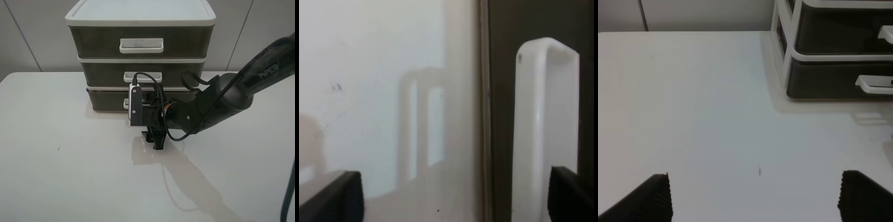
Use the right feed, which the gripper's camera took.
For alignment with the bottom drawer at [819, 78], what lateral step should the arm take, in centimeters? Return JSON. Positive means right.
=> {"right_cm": 13.4}
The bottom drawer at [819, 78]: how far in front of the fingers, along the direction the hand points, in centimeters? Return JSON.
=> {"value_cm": 30.2}
